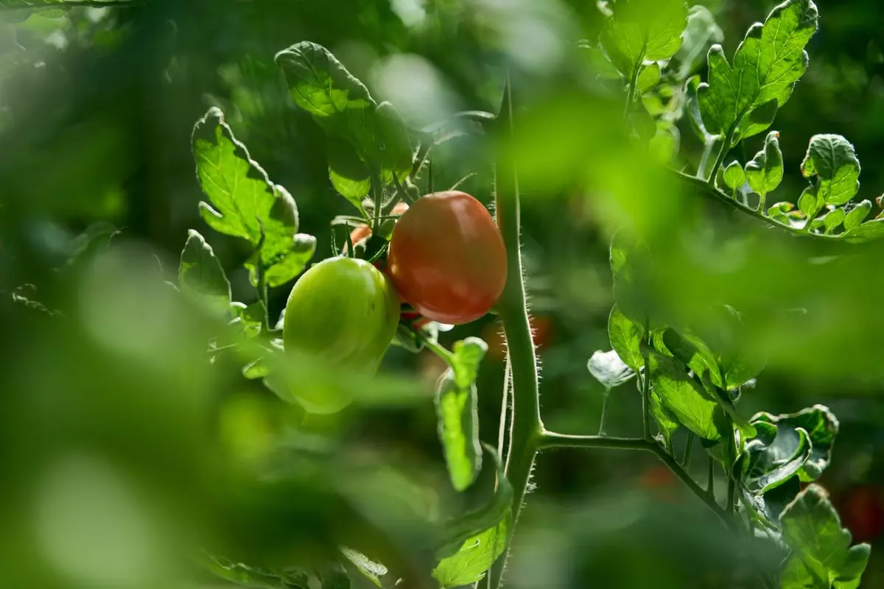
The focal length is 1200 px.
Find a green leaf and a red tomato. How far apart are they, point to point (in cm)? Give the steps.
Green leaf: pixel (247, 203), depth ≈ 45.6 cm
Red tomato: pixel (447, 257), depth ≈ 46.1 cm
Offset in the image plane ≈ 7.8 cm
Depth offset = 46.1 − 45.6 = 0.5 cm
Distance = √(offset in the image plane² + depth offset²) = √(7.8² + 0.5²) = 7.8 cm
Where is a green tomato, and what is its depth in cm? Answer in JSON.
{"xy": [339, 324], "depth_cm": 44.1}
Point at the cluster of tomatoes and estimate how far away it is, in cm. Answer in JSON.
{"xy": [410, 275], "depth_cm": 47.0}
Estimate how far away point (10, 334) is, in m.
0.224
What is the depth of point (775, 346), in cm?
23.2
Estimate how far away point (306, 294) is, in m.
0.446
